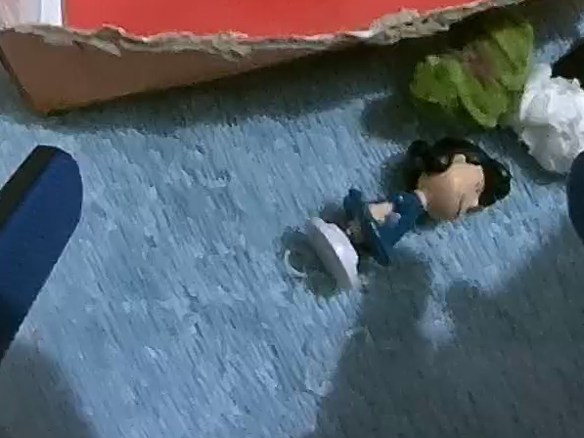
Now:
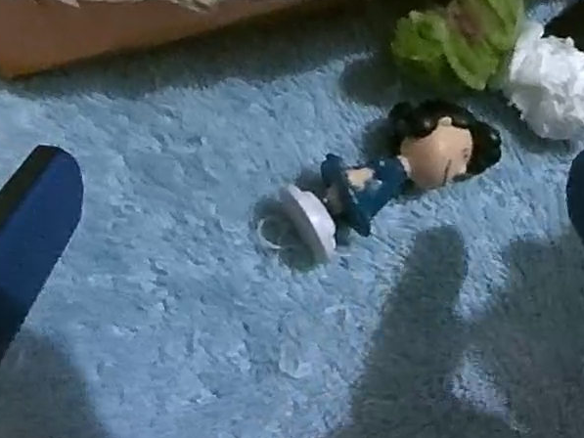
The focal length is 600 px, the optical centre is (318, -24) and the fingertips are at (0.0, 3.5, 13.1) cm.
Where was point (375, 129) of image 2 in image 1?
[394, 164]
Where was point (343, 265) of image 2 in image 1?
[363, 291]
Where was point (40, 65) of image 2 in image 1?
[75, 103]
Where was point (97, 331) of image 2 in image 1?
[133, 354]
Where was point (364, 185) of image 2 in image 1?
[384, 218]
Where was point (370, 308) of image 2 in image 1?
[387, 330]
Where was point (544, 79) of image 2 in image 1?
[551, 118]
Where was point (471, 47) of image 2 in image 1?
[483, 88]
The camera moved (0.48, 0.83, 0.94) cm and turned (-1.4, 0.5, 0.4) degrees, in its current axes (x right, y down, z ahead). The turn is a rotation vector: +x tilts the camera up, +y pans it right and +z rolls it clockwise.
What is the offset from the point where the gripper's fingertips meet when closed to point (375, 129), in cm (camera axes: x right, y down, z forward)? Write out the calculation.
Match in image 1: (394, 164)
Lens distortion: too large to triangulate
Depth by eye: about 15.3 cm
Right of the camera = (x - centre x) * depth / focal length = (375 - 318) * 15.3 / 600 = 1.5 cm
Down from the camera = (y - centre y) * depth / focal length = (129 - (-24)) * 15.3 / 600 = 3.9 cm
Offset = (right, down, depth) - fingertips = (1.5, 3.9, 15.3) - (0.0, 3.5, 13.1) = (1.5, 0.4, 2.2) cm
Between the fingers? no
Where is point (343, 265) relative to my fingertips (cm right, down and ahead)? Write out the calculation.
Match in image 1: (363, 291)
Lens distortion: too large to triangulate
Depth by eye: about 12.8 cm
Right of the camera: about 0.6 cm
Down from the camera: about 6.7 cm
Offset = (right, down, depth) - fingertips = (0.6, 6.7, 12.8) - (0.0, 3.5, 13.1) = (0.6, 3.2, -0.3) cm
Between the fingers? no
